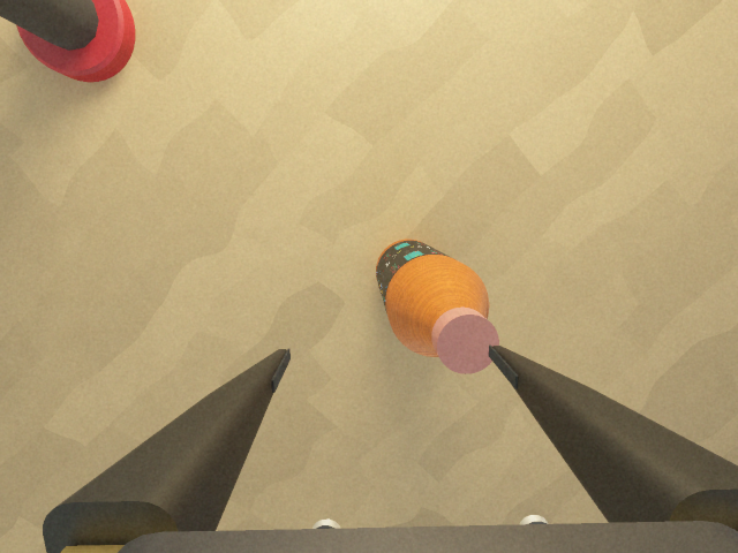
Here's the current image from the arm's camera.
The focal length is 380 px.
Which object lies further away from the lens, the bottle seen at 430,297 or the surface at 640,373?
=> The surface at 640,373 is deeper.
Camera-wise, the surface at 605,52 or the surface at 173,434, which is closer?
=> The surface at 173,434, it seems.
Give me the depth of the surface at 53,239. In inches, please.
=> Estimated at 14.5 in.
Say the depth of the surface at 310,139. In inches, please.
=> Looks like 14.1 in.
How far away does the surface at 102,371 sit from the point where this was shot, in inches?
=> The depth is 15.5 in.
